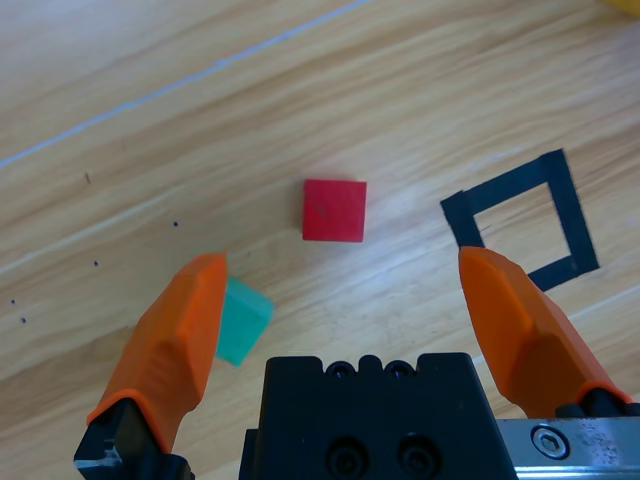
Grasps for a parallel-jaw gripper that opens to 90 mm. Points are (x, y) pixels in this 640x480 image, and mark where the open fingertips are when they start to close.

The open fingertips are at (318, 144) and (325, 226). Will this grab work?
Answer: No

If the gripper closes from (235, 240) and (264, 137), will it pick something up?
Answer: No

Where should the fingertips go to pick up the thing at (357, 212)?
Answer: [[287, 208], [375, 209]]

